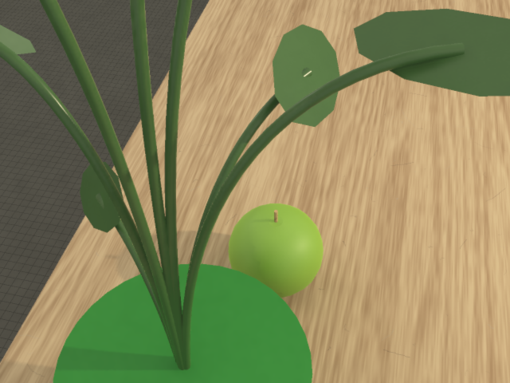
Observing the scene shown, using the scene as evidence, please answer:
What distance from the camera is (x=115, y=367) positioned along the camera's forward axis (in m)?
0.292

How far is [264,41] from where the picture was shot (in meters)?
0.693

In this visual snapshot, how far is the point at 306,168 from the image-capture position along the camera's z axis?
0.546 metres

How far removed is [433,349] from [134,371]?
22.2 centimetres

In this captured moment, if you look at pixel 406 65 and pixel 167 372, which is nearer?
pixel 406 65

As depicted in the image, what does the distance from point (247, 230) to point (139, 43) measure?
10.23 inches

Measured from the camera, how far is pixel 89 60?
82.06 inches

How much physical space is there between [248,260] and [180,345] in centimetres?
14.4

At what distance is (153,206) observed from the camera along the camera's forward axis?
21.3 centimetres

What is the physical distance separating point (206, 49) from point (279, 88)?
47.5cm

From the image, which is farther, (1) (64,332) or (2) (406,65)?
(1) (64,332)

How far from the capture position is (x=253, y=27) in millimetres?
715

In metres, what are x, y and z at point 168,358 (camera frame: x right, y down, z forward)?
(-0.042, 0.081, 0.295)

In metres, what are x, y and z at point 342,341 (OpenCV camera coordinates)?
(0.061, 0.104, 0.424)

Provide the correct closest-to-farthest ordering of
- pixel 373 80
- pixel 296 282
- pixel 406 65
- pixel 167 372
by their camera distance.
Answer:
pixel 406 65 < pixel 167 372 < pixel 296 282 < pixel 373 80

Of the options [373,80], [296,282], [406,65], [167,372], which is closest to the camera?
[406,65]

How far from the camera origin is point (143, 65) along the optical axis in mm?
175

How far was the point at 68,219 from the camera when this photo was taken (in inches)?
62.00

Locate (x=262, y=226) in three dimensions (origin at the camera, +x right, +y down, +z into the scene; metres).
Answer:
(0.005, 0.024, 0.417)

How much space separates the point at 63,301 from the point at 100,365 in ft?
0.567

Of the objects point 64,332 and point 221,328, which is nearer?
point 221,328

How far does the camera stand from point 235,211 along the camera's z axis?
1.677 ft

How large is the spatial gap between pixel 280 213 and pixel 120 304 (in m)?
0.145
